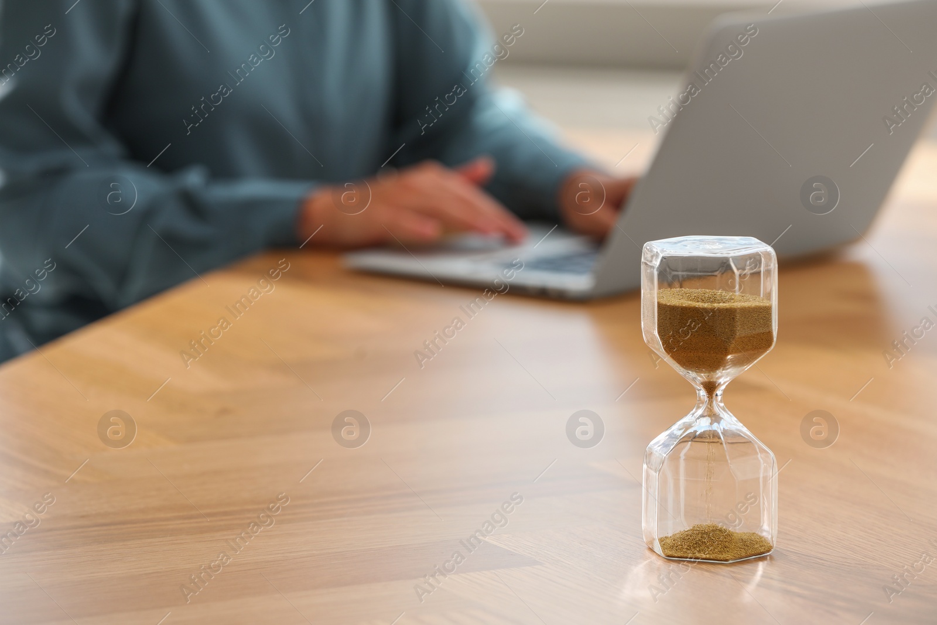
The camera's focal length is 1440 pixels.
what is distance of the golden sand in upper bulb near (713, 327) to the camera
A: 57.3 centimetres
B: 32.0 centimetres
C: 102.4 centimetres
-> A
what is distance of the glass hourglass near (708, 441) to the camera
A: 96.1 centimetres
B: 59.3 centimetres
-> B
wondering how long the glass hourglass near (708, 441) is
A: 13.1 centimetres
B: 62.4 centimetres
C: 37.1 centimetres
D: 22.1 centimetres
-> A
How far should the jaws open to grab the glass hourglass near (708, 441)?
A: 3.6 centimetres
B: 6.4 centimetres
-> B
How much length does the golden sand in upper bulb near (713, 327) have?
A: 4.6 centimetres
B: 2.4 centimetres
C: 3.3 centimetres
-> A
